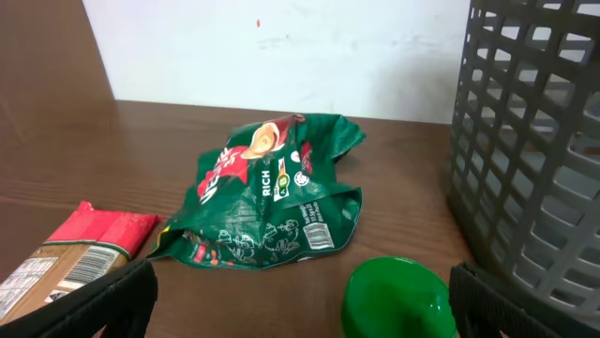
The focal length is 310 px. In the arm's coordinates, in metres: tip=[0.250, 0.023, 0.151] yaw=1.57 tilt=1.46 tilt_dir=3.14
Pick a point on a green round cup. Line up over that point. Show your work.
Green round cup: at (397, 306)
Spot straight below the gripper: below the picture
Gap right in the picture ≈ 0.058 m
Gap up in the picture ≈ 0.046 m
Picture right, in the arm's axes = (cos(yaw), sin(yaw)) = (cos(1.57), sin(1.57)) = (0.001, 1.000)
Picture up, in the arm's axes = (-sin(yaw), cos(yaw)) = (-1.000, 0.001)
Move = gap right × picture right + gap up × picture up = 0.058 × (0.001, 1.000) + 0.046 × (-1.000, 0.001) = (-0.046, 0.058) m
Target = tip + move = (0.250, 0.023) + (-0.046, 0.058) = (0.204, 0.081) m
Length of the move = √((-0.046)² + 0.058²) = 0.074 m
Lined up before the move (within 0.02 m)? 0.074 ≥ 0.02, so no
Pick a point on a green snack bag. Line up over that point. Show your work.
Green snack bag: at (267, 215)
Spot straight below the gripper: below the picture
Gap right in the picture ≈ -0.029 m
Gap up in the picture ≈ 0.146 m
Picture right, in the arm's axes = (cos(yaw), sin(yaw)) = (cos(1.57), sin(1.57)) = (0.001, 1.000)
Picture up, in the arm's axes = (-sin(yaw), cos(yaw)) = (-1.000, 0.001)
Move = gap right × picture right + gap up × picture up = -0.029 × (0.001, 1.000) + 0.146 × (-1.000, 0.001) = (-0.146, -0.029) m
Target = tip + move = (0.250, 0.023) + (-0.146, -0.029) = (0.104, -0.006) m
Length of the move = √((-0.146)² + (-0.029)²) = 0.149 m
Lined up before the move (within 0.02 m)? 0.149 ≥ 0.02, so no
